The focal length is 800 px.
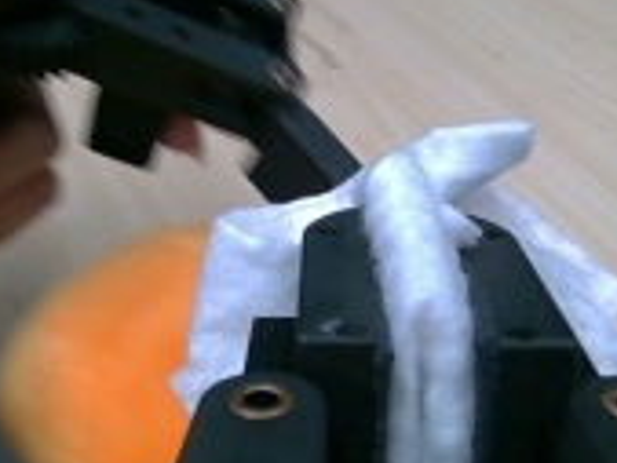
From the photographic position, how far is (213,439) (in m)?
0.065

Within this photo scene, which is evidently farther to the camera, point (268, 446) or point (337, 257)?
point (337, 257)

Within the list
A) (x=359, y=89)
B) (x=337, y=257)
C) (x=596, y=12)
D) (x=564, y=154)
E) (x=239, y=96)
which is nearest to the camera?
(x=337, y=257)

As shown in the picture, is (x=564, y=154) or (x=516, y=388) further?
(x=564, y=154)

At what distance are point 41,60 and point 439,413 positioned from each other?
0.398 feet

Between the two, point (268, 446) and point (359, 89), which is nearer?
point (268, 446)

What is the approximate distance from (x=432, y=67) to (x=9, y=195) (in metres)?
0.253

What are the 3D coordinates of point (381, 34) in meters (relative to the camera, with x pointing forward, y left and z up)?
(0.422, -0.039, 0.106)

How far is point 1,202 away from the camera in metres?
0.200

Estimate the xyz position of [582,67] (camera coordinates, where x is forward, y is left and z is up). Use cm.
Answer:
(40.5, -14.1, 8.5)

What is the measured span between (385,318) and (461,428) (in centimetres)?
1.3

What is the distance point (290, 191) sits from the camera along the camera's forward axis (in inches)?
6.96

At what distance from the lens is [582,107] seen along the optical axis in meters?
0.377

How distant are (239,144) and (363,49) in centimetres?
10.1

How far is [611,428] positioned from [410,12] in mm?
403

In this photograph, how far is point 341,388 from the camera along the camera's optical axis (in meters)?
0.075

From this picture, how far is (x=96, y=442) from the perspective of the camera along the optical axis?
116 millimetres

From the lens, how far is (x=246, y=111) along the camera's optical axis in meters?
0.176

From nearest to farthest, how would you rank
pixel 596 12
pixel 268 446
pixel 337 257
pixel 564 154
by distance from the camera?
pixel 268 446 → pixel 337 257 → pixel 564 154 → pixel 596 12

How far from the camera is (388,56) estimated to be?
40.5 centimetres

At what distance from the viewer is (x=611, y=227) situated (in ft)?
1.032

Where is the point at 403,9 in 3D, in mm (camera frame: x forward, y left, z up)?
(446, -54, 126)

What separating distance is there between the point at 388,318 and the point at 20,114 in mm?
139
